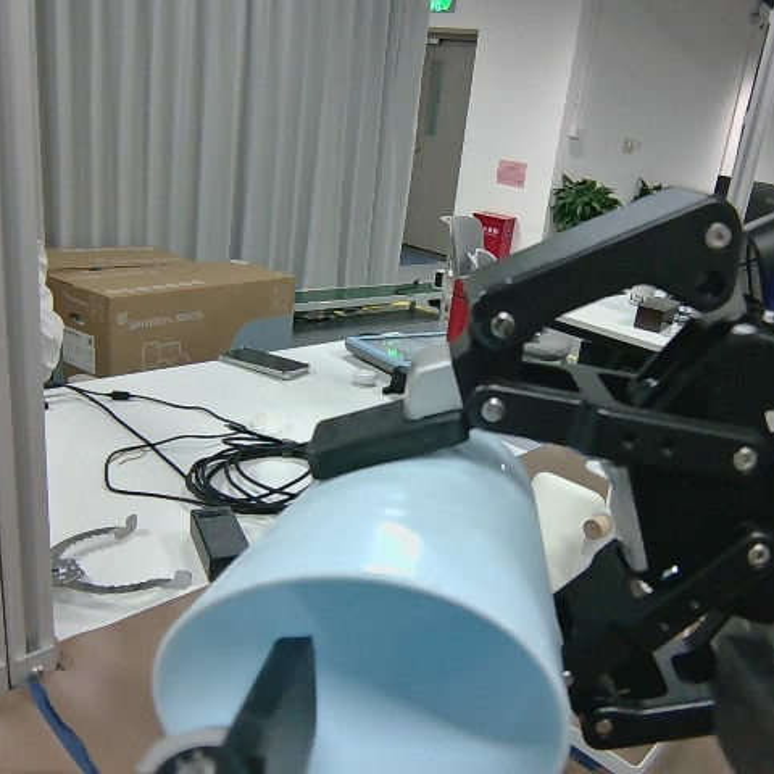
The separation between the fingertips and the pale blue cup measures five centimetres.
